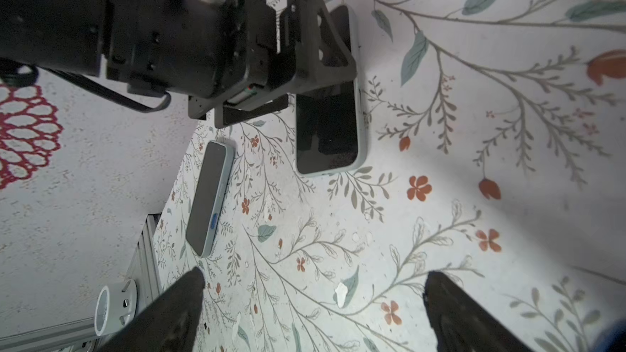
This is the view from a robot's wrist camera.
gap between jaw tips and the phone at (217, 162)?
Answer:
285 mm
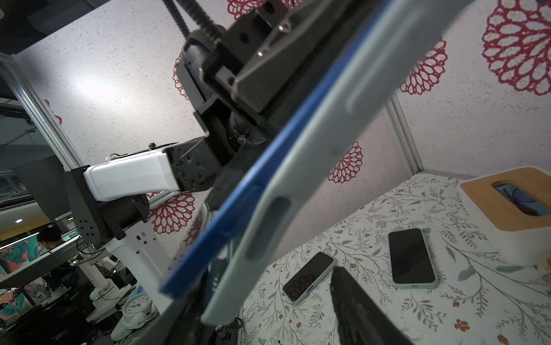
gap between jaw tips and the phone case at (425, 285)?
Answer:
402 mm
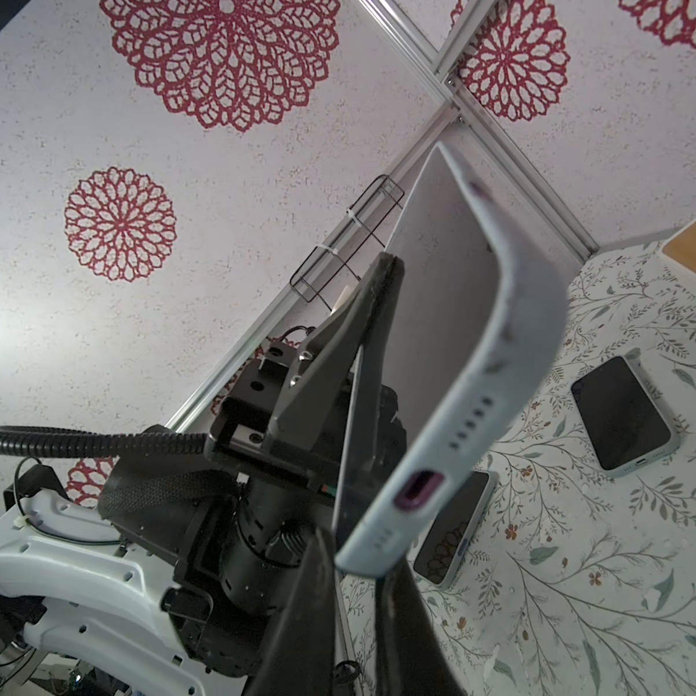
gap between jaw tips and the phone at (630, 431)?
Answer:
414 mm
